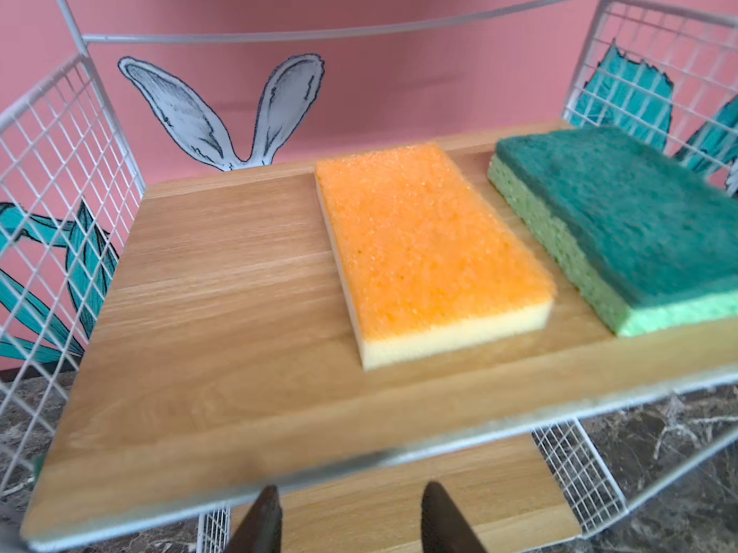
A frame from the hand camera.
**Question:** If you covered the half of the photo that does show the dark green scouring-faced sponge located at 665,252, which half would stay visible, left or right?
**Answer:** Left

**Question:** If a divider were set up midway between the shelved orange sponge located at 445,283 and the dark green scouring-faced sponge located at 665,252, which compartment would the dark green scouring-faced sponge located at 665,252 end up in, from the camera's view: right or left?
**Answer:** Right

